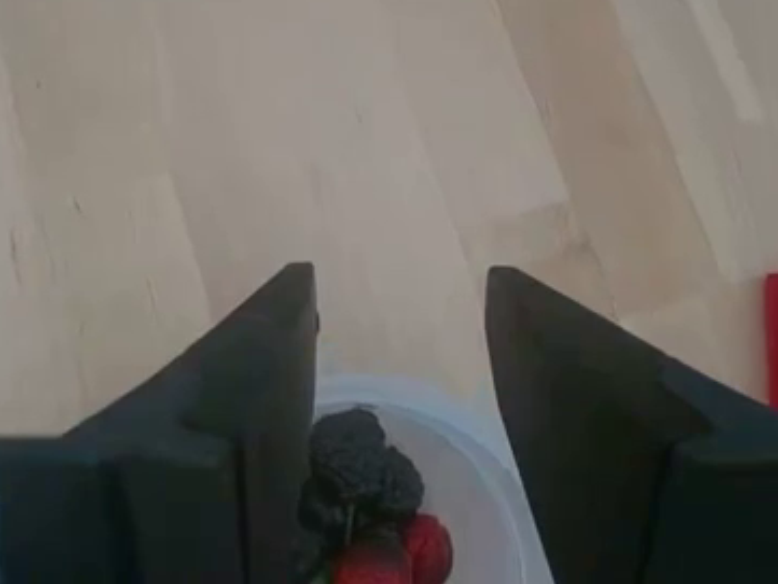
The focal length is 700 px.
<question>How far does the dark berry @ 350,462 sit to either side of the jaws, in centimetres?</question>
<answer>left by 0.8 cm</answer>
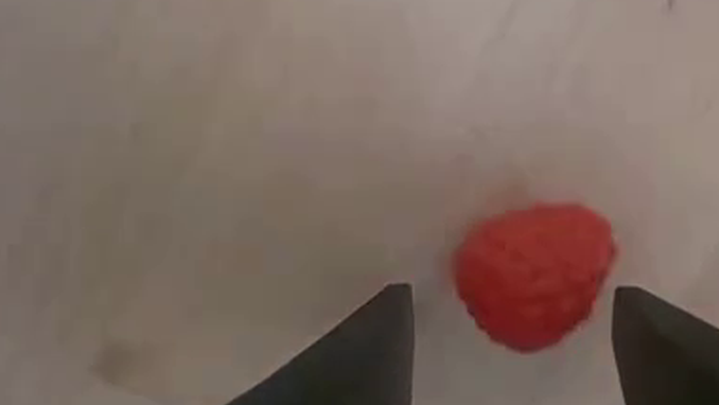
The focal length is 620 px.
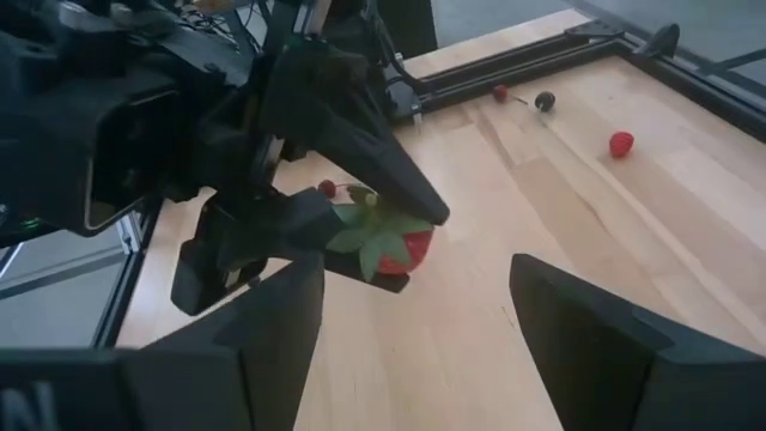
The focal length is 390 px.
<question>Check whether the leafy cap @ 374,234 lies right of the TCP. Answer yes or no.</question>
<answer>no</answer>
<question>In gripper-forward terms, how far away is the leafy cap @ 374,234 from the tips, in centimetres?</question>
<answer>5.1 cm</answer>
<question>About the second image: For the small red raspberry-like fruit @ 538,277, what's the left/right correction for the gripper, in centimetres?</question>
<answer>right by 0.5 cm</answer>
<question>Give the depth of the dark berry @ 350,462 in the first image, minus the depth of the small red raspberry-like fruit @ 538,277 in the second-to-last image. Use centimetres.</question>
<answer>10.6 cm</answer>
